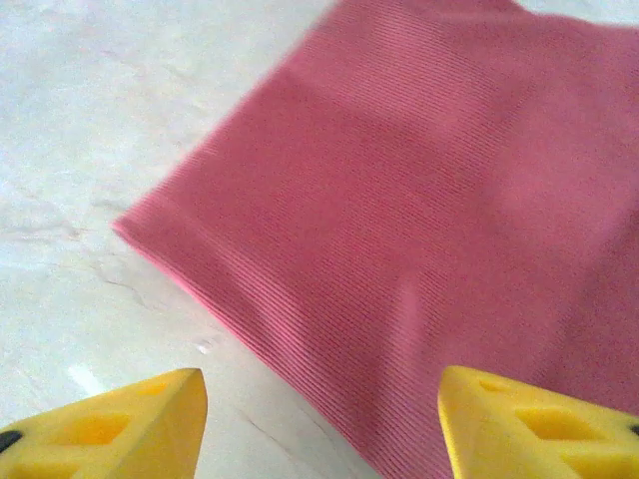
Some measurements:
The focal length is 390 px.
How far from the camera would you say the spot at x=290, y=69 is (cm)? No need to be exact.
20 cm.
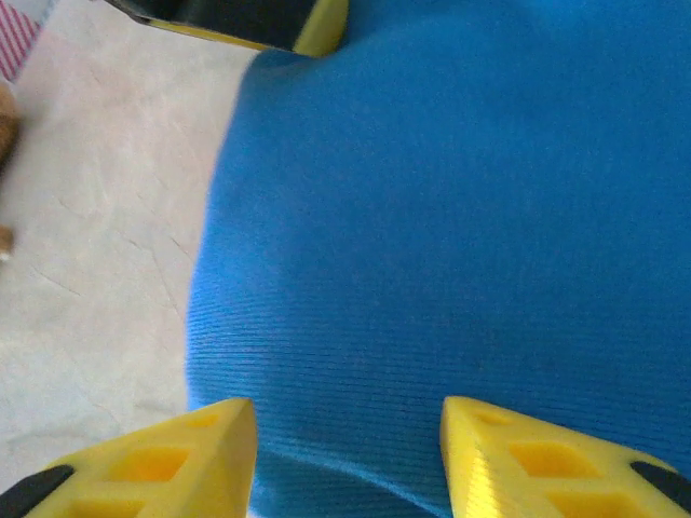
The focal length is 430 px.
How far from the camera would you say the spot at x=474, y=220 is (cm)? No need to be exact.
11 cm.
